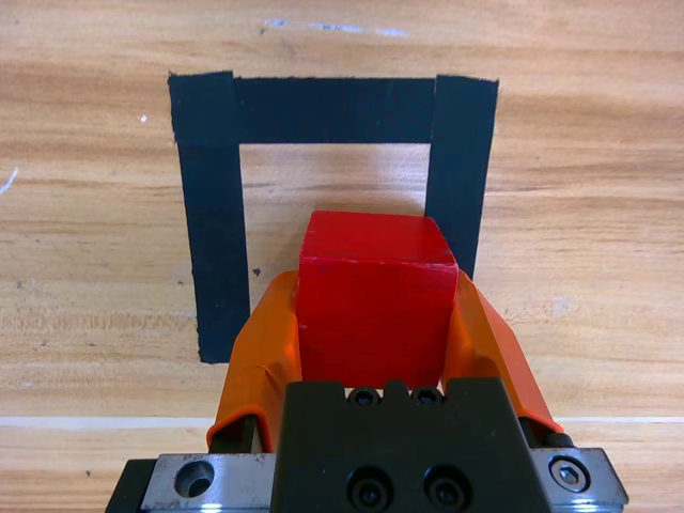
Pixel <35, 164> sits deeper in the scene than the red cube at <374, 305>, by 29 mm.
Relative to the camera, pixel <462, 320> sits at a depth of 106 mm.
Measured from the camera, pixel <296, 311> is 111 mm away.
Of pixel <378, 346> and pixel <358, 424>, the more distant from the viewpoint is pixel <378, 346>.
